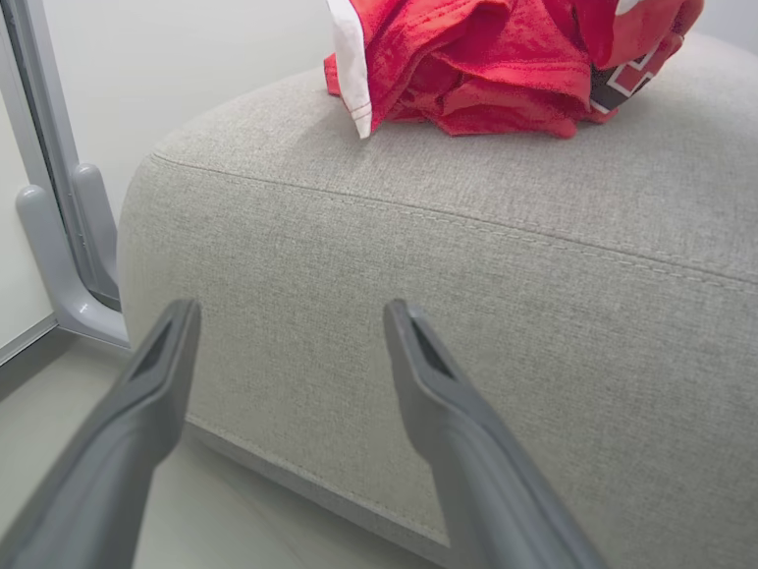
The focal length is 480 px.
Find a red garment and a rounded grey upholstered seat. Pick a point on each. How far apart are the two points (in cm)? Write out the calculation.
Red garment: at (506, 34), depth ≈ 24.9 cm
Rounded grey upholstered seat: at (667, 270), depth ≈ 20.8 cm
Difference across the image ≈ 13.5 cm
Depth difference = 24.9 − 20.8 = 4.1 cm
Straight-line distance = √(difference across the image² + depth difference²) = √(13.5² + 4.1²) = 14.1 cm
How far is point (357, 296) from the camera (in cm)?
26.8
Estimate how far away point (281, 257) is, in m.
0.29
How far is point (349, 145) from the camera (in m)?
0.29
